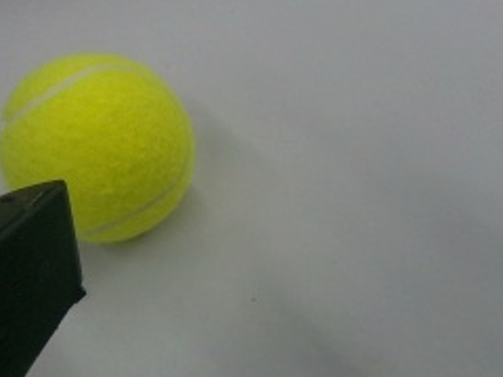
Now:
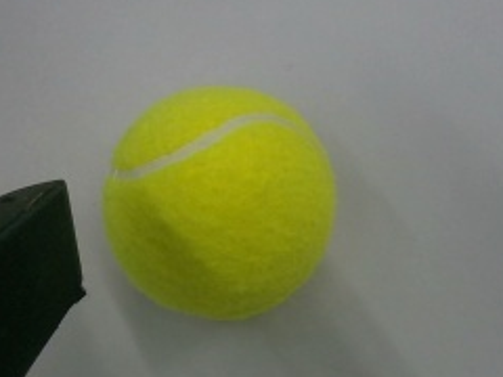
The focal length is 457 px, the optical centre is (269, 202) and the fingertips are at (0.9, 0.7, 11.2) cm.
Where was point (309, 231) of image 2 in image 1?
[160, 145]
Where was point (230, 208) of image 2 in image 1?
[90, 124]
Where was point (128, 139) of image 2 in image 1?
[13, 97]
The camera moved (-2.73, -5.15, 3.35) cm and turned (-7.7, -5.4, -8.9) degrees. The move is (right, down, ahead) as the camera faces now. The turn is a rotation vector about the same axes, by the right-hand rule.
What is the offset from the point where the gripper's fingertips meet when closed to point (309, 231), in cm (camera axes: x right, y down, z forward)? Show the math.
Match in image 1: (160, 145)
Lens distortion: small
Without the rotation = (160, 145) rotated by (7.7, 5.4, 8.9) degrees = (217, 70)
Parallax in y = 70 - 231 = -161 px
Pixels from centre = 70 - 202 = -132 px
Depth = (focal length * move down - pixels from centre * move ahead) / parallax = (457 * (-5.15) - (-132) * 3.35) / (-161) = (-2353.55 - (-442.2)) / (-161) = -1911.35 / (-161) = 11.9 cm
Right of the camera = (x - centre x) * depth / focal length = (309 - 269) * 11.9 / 457 = 1.0 cm
Down from the camera = (y - centre y) * depth / focal length = (231 - 202) * 11.9 / 457 = 0.8 cm
From the fingertips = (right, down, depth) - fingertips = (1.0, 0.8, 11.9) - (0.9, 0.7, 11.2) = (0.1, 0.1, 0.7) cm
If I closed now, would that point be between the fingertips? maybe
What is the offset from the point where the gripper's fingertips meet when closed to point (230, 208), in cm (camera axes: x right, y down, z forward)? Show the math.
Match in image 1: (90, 124)
Lens distortion: small
Without the rotation = (90, 124) rotated by (7.7, 5.4, 8.9) degrees = (151, 39)
Parallax in y = 39 - 208 = -169 px
Pixels from centre = 39 - 202 = -163 px
Depth = (focal length * move down - pixels from centre * move ahead) / parallax = (457 * (-5.15) - (-163) * 3.35) / (-169) = (-2353.55 - (-546.05)) / (-169) = -1807.5 / (-169) = 10.7 cm
Right of the camera = (x - centre x) * depth / focal length = (230 - 269) * 10.7 / 457 = -0.9 cm
Down from the camera = (y - centre y) * depth / focal length = (208 - 202) * 10.7 / 457 = 0.1 cm
From the fingertips = (right, down, depth) - fingertips = (-0.9, 0.1, 10.7) - (0.9, 0.7, 11.2) = (-1.8, -0.6, -0.5) cm
If I closed now, would that point be between the fingertips? yes
